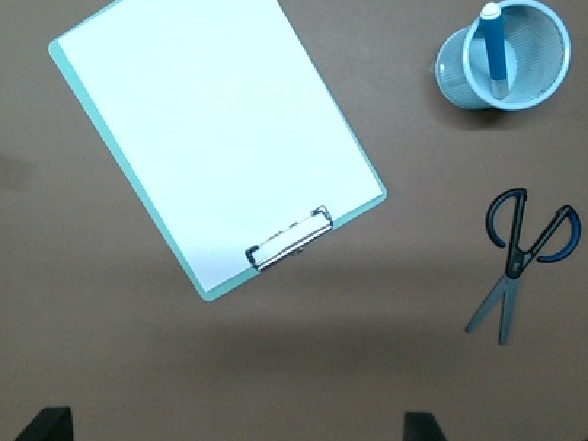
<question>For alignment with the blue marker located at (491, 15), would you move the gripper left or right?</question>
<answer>right</answer>
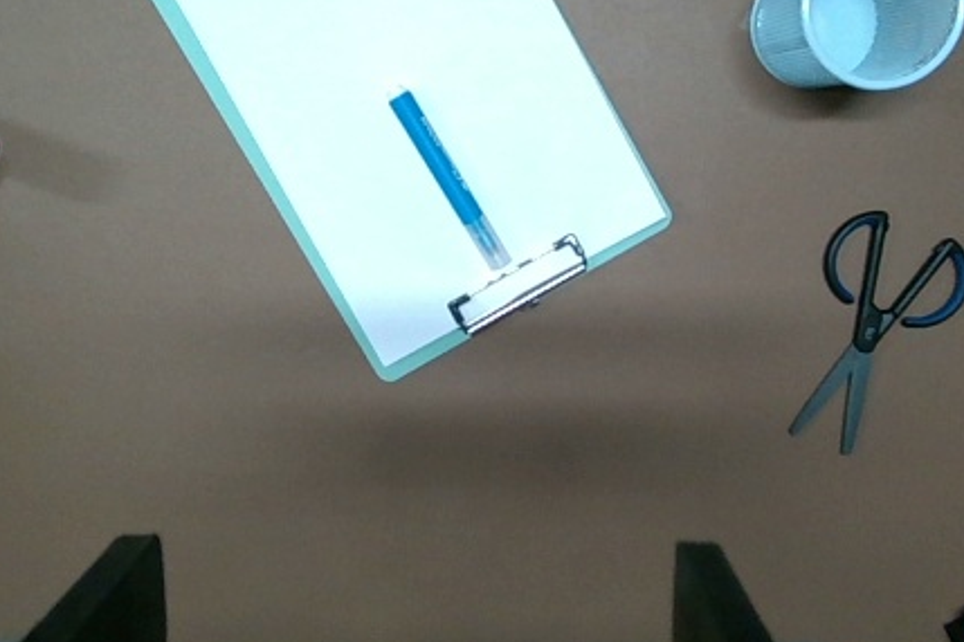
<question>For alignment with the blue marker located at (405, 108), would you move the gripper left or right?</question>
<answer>left</answer>
